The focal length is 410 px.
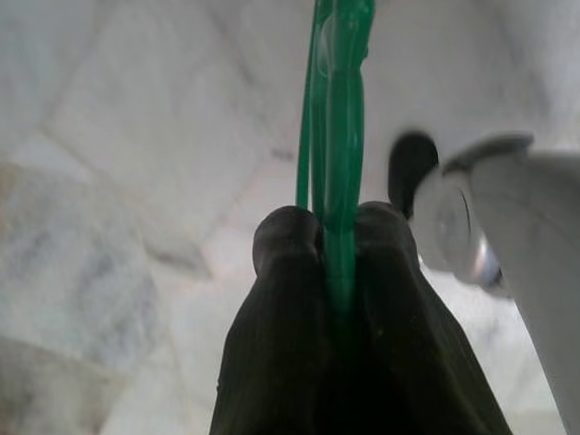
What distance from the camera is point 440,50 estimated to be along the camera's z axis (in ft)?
1.806

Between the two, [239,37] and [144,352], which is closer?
[239,37]

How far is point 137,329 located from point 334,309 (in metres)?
0.708

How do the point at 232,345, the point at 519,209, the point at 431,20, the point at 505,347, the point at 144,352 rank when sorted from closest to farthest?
1. the point at 232,345
2. the point at 519,209
3. the point at 431,20
4. the point at 505,347
5. the point at 144,352

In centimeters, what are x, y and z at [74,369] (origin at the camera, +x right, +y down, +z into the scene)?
(-38.6, 27.3, 73.2)

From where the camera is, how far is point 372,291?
66mm

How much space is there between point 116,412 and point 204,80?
0.601 m

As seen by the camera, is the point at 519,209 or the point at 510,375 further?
the point at 510,375

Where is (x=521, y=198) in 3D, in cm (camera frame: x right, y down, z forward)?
(12.0, -1.0, 20.7)

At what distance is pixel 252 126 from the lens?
23.64 inches

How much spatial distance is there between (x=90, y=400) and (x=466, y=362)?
0.841 meters

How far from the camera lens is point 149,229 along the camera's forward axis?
0.658m

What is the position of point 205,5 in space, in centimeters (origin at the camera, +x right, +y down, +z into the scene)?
(-12.0, -30.1, 57.2)

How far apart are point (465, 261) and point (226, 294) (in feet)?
1.484

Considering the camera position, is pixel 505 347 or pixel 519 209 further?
pixel 505 347

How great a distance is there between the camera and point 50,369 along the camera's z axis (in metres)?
0.739

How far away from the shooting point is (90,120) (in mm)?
630

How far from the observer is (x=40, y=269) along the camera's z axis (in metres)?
0.699

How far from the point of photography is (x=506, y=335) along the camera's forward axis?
615mm

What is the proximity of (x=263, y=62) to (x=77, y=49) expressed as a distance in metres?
0.284

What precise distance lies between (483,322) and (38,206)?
73.9 centimetres

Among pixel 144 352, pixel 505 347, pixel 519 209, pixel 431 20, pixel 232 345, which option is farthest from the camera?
pixel 144 352

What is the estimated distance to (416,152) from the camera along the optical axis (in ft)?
1.839
